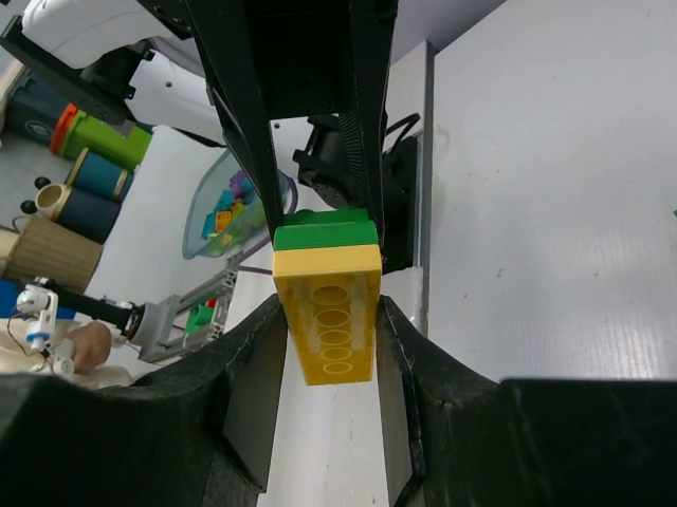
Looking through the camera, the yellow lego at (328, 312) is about 14.2 cm away.
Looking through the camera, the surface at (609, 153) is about 34.3 cm away.
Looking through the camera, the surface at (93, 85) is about 40.2 cm away.
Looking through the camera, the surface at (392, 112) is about 63.6 cm away.
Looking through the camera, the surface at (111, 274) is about 182.0 cm away.
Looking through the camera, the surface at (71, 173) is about 214.8 cm away.
